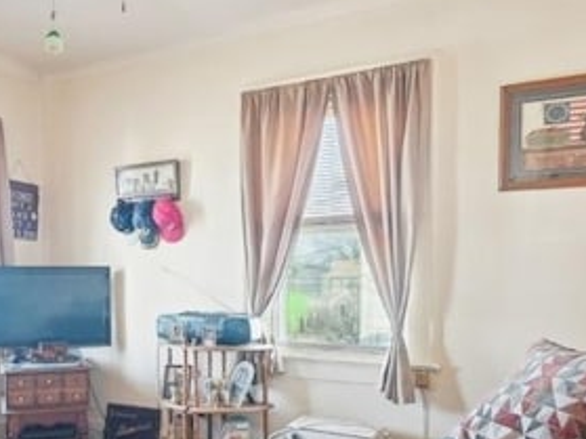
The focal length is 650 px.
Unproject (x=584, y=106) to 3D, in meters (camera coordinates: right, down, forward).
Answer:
(1.29, -0.49, 3.29)

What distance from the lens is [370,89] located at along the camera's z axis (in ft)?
11.9

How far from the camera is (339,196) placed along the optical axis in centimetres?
375

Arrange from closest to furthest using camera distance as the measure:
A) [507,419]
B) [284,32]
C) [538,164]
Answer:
[507,419]
[538,164]
[284,32]

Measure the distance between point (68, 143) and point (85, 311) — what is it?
129cm

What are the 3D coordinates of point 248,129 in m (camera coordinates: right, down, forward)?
(-0.28, -0.51, 3.88)

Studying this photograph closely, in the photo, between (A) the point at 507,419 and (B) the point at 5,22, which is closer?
(A) the point at 507,419

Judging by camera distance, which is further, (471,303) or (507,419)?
(471,303)

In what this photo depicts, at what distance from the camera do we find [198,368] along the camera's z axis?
12.0 feet

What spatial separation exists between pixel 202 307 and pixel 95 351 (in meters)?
0.98

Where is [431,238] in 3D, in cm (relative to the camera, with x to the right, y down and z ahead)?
(68, 11, 349)

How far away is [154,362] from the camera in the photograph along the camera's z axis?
13.6 ft

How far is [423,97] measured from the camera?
11.6ft

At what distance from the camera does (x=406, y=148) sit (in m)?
3.50

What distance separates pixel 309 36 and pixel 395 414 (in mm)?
2145

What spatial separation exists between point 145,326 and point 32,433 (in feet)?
3.25

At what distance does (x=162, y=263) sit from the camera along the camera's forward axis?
4.16 m

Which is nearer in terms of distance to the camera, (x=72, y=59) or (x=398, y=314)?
(x=398, y=314)

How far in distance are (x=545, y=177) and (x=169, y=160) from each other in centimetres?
215

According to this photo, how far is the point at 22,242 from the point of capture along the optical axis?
4.37 m

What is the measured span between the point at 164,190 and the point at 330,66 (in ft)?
4.11

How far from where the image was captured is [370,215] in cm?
354

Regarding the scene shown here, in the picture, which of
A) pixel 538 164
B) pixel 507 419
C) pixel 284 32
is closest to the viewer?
pixel 507 419
